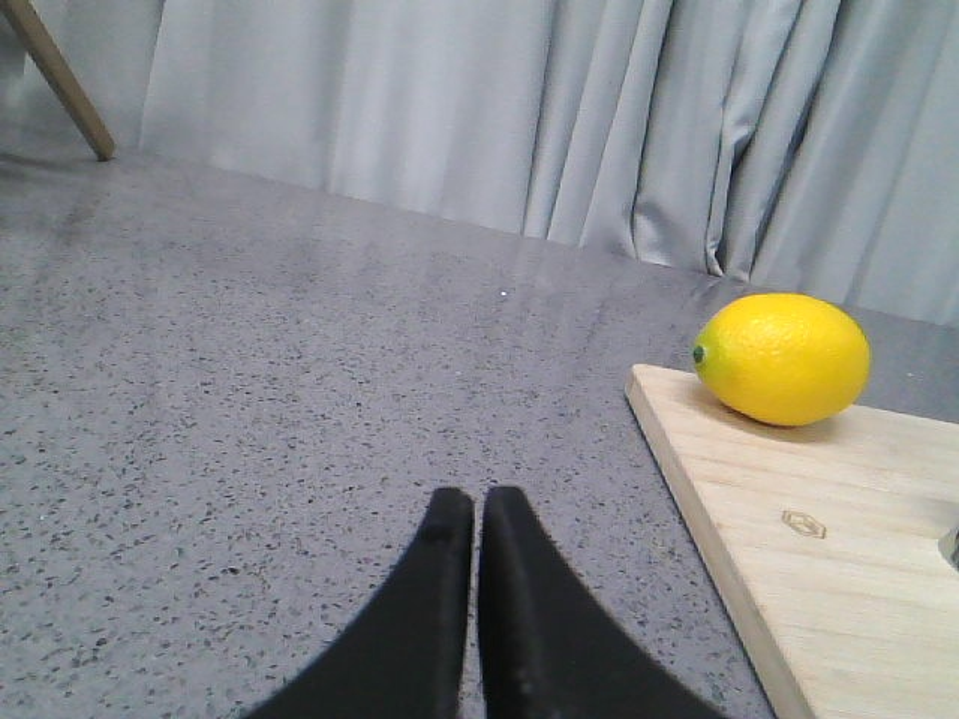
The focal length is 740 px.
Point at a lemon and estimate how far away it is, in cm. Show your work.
Location: (781, 355)
Edge pixels: (694, 358), (869, 358)
Size in the image = 869 - 694 = 175 px
True size ≈ 8.2 cm
Depth = focal length · true size / size in the image = 740 · 8.2 / 175 = 34.7 cm
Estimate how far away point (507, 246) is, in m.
0.677
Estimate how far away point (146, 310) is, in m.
0.392
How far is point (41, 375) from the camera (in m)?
0.312
